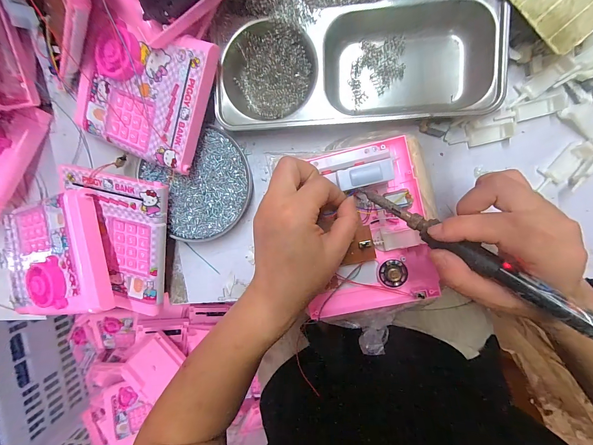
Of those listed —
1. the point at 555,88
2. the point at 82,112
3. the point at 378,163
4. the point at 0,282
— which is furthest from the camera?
the point at 0,282

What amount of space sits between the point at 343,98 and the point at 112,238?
0.999ft

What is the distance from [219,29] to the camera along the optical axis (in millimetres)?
275

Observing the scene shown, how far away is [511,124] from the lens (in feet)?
0.906

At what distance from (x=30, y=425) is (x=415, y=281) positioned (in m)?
1.177

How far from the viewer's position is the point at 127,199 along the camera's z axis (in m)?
0.293

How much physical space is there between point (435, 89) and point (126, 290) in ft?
1.385

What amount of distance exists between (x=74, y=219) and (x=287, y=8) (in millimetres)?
301

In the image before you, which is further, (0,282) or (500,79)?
(0,282)

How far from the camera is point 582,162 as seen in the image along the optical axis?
27.5 cm

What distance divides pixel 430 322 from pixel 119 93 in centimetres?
47.7

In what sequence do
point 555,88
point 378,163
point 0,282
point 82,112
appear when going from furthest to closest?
1. point 0,282
2. point 82,112
3. point 555,88
4. point 378,163

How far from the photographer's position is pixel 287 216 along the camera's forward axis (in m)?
0.204

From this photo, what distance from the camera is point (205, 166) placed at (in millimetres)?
311

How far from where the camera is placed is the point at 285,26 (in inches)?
10.63

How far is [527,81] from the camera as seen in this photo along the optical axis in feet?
0.900

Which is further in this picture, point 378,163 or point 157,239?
point 157,239

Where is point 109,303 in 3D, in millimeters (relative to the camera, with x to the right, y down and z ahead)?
(-201, 87, 289)

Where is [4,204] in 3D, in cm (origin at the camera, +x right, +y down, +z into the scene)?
(-37.2, -2.3, 34.2)

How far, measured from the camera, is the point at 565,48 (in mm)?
236

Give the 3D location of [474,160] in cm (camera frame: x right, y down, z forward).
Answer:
(19.3, -6.7, 29.2)

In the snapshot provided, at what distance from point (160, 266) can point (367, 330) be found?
0.827ft
